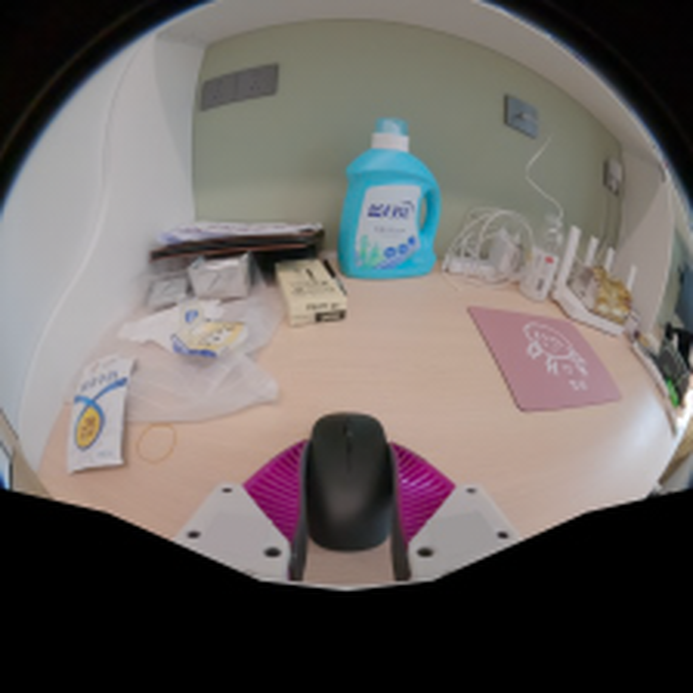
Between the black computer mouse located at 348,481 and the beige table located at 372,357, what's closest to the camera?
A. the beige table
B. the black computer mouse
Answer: B
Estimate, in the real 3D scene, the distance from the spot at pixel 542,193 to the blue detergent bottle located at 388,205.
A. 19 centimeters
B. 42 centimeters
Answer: B
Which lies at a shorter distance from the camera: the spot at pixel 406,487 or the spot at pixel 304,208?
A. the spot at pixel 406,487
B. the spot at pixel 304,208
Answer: A
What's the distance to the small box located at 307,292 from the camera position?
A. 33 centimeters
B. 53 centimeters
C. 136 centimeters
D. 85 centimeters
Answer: A
